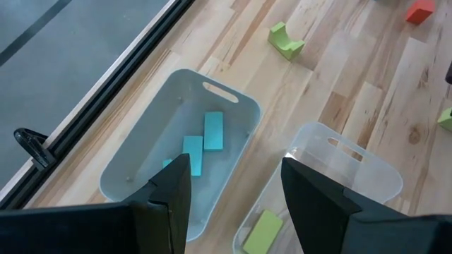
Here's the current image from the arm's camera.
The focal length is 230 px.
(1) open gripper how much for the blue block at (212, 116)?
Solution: 2.8cm or so.
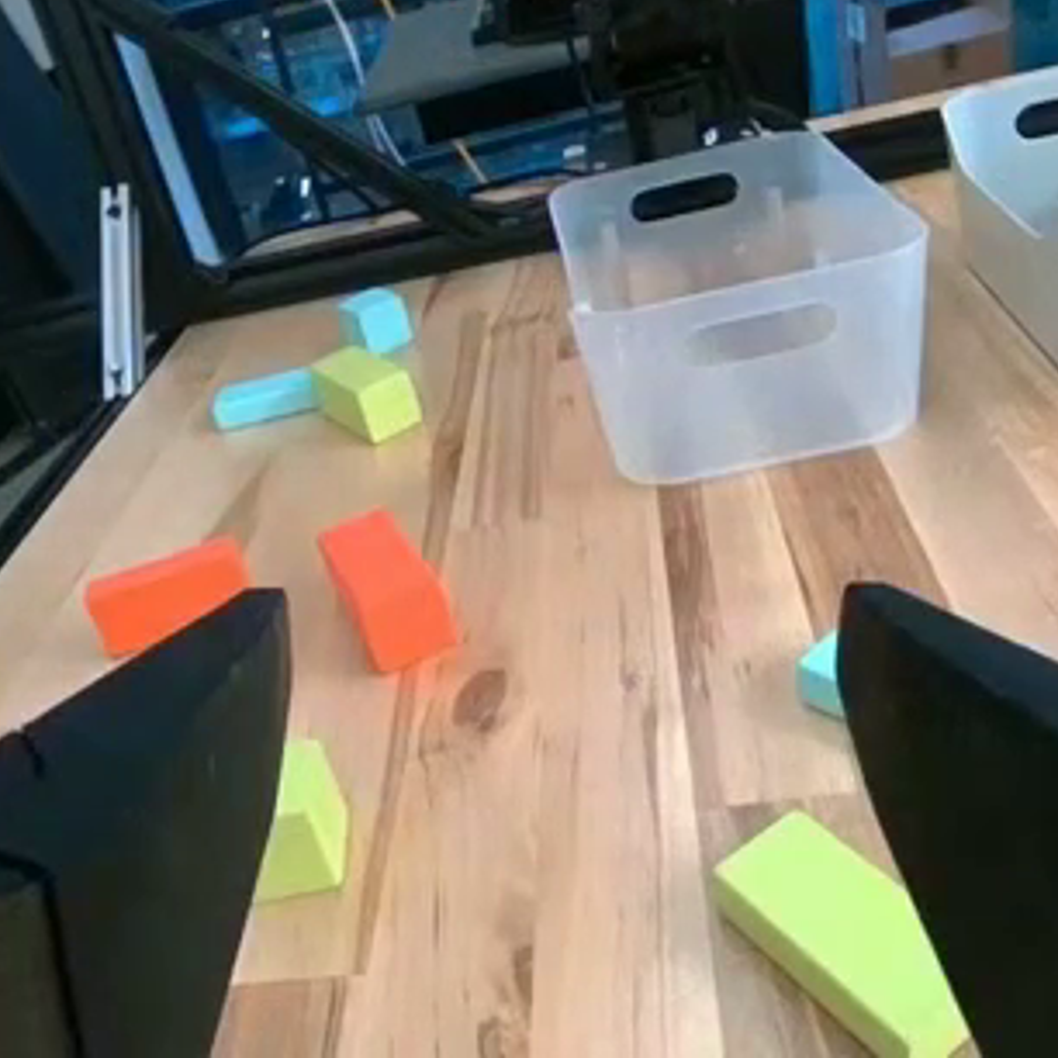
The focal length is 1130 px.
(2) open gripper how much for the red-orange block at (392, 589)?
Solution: 3.2cm or so.
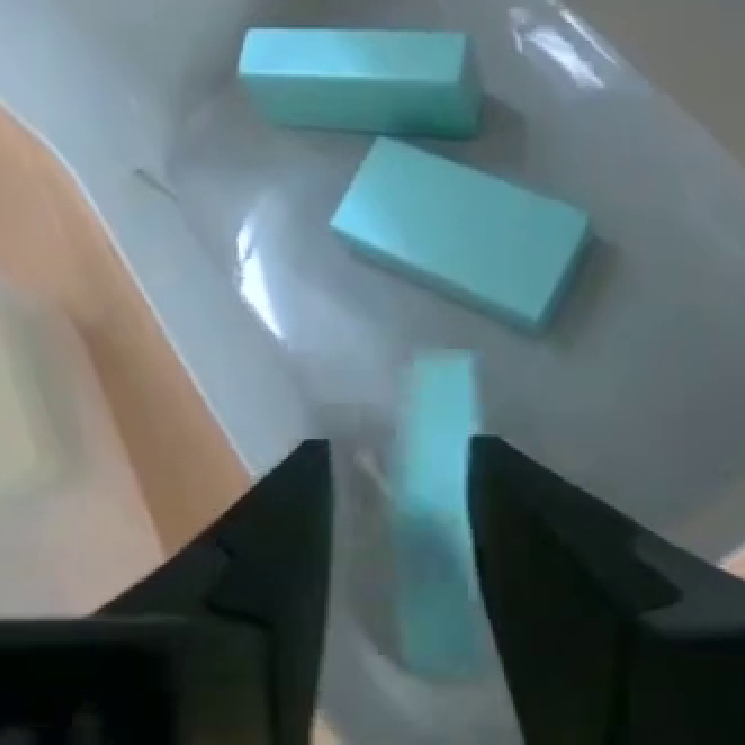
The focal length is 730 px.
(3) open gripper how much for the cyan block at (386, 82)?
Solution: 2.6cm or so.
